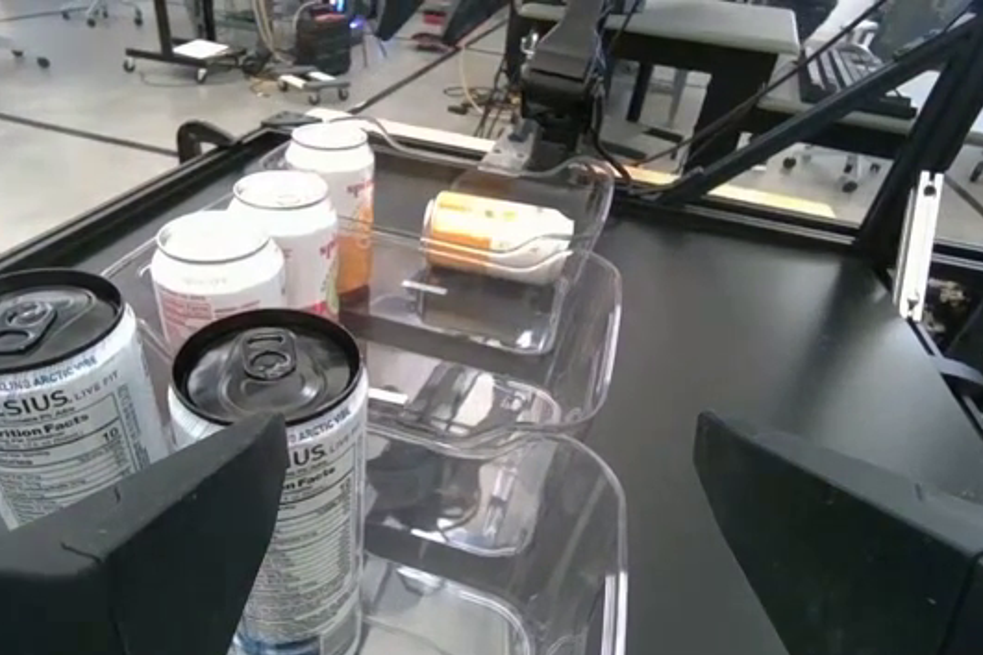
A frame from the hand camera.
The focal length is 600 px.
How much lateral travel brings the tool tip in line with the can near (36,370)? 12.1 centimetres left
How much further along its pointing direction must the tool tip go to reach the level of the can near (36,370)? about 5.4 centimetres
